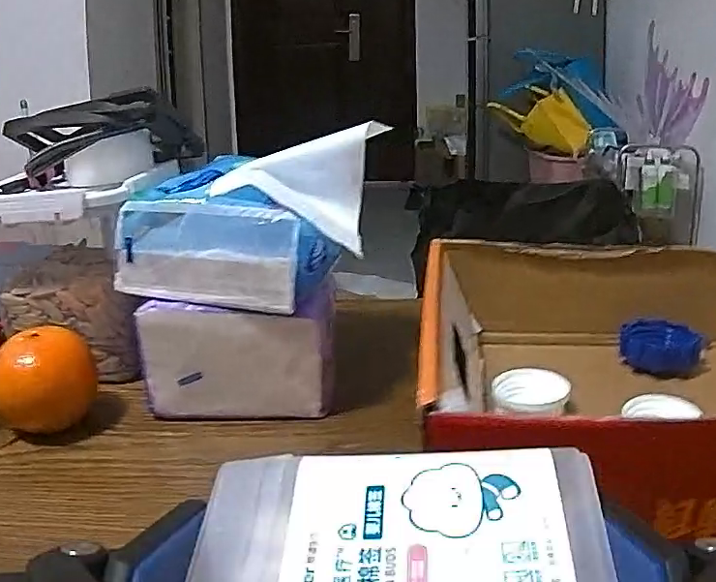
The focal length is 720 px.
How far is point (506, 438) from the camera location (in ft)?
0.790

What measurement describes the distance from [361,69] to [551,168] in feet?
7.598

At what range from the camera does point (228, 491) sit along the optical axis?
124 mm

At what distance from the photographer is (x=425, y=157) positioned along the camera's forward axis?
14.346ft

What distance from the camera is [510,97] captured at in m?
2.648

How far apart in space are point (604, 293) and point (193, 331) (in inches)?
10.17

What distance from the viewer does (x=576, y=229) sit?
146.8 centimetres

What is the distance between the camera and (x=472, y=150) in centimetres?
309.6

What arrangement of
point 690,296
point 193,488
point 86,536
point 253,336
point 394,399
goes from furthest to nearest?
point 690,296 → point 394,399 → point 253,336 → point 193,488 → point 86,536

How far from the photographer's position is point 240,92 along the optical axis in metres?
4.553

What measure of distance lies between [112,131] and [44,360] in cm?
14.1

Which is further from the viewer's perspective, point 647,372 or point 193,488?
point 647,372

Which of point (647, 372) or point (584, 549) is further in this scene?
point (647, 372)

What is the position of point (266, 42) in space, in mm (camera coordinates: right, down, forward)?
(-597, -1597, 4444)

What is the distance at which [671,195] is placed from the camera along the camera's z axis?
5.813ft

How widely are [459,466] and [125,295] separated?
12.77 inches

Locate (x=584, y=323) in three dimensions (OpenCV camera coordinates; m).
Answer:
(0.148, 0.021, 0.457)

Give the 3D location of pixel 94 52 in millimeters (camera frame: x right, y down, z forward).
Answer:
(-982, -887, 2464)

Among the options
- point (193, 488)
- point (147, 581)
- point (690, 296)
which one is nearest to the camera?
point (147, 581)

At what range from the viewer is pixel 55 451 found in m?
0.357

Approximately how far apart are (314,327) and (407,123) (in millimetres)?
4375

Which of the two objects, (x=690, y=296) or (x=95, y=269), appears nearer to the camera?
(x=95, y=269)

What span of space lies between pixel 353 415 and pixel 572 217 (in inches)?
47.13
